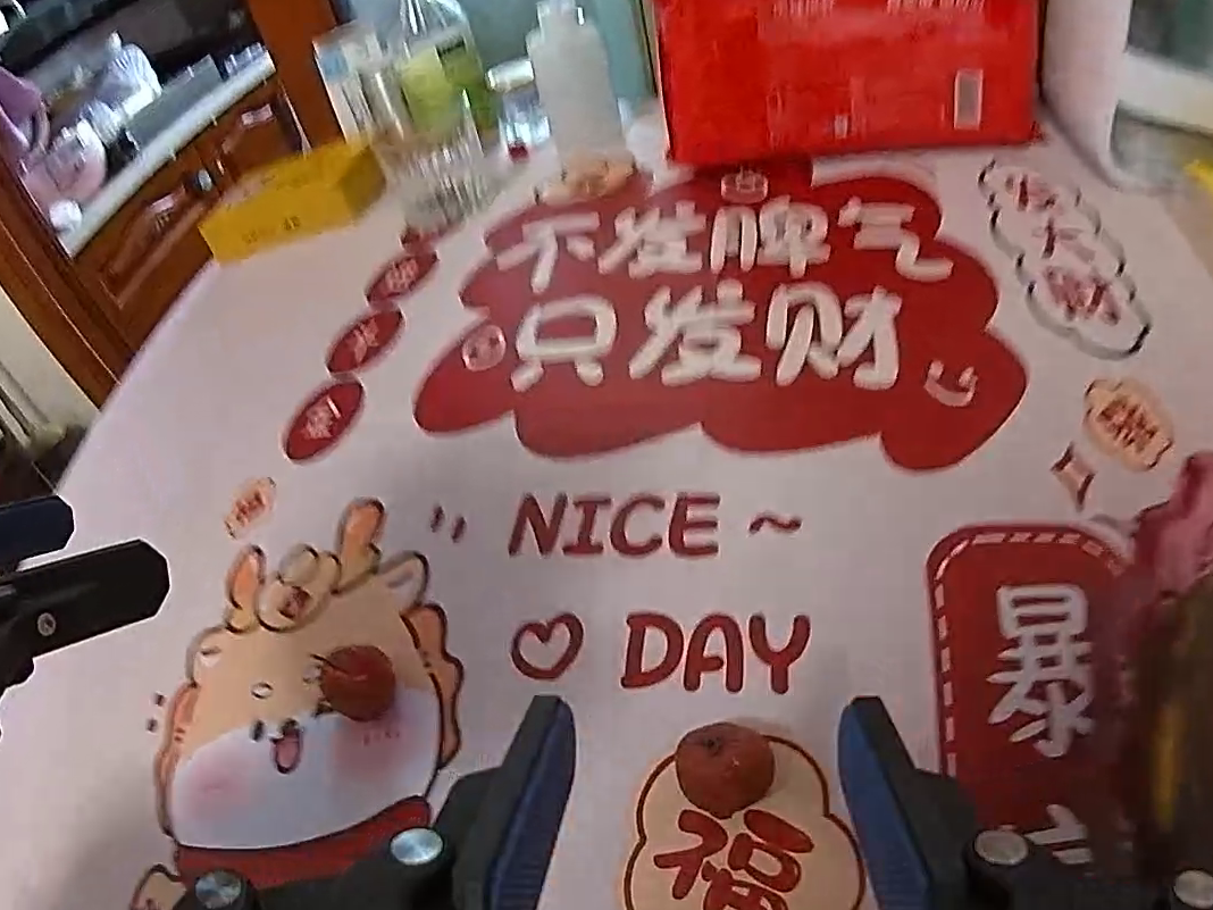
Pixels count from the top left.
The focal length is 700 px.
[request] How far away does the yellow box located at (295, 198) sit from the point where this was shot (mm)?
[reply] 478mm.
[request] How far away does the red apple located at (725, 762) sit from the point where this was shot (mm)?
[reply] 209mm.
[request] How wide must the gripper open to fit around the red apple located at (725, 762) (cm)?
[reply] 3.2cm.
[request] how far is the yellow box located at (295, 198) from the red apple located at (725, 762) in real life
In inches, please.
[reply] 22.9in.
